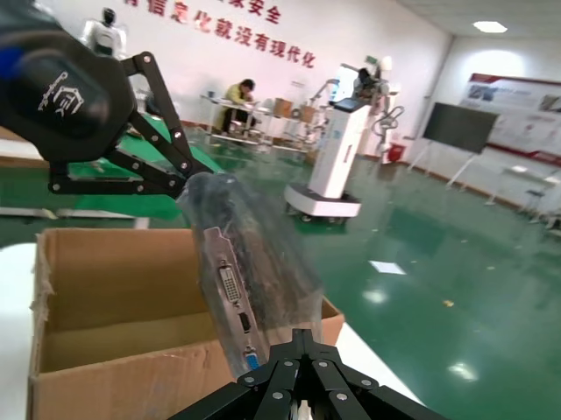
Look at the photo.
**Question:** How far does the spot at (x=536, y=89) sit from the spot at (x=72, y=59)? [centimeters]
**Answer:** roughly 725.4 cm

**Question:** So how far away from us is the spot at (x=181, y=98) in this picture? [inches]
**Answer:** roughly 233.6 in

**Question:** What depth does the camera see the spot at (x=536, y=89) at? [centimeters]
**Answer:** roughly 565.8 cm

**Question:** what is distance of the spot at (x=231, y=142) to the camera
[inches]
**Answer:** roughly 232.0 in

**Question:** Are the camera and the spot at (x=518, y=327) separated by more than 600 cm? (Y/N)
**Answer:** N

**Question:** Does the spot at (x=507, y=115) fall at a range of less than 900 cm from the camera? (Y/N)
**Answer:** Y

